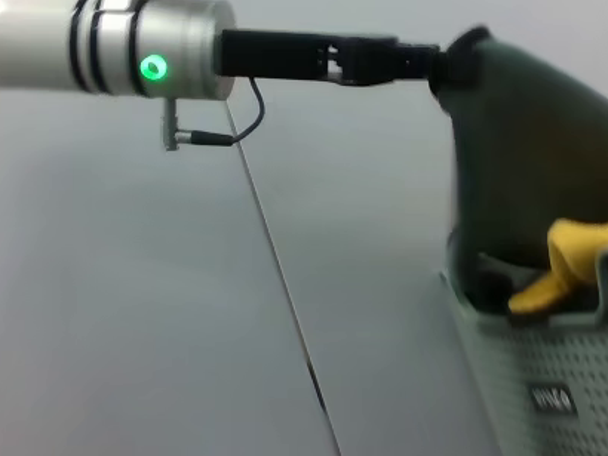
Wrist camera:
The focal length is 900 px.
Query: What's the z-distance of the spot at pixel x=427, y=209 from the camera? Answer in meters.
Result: It's 0.763 m away.
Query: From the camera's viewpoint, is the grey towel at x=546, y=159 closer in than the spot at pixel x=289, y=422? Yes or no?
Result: Yes
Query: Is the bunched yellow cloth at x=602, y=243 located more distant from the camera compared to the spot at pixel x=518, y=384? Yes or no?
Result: No
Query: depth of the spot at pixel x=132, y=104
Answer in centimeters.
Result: 72.0 cm from the camera.
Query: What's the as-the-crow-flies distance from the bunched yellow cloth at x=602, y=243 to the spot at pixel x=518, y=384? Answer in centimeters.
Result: My estimate is 18.9 cm.
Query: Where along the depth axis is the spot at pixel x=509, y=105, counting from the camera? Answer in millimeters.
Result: The spot at pixel x=509, y=105 sits about 511 mm away.
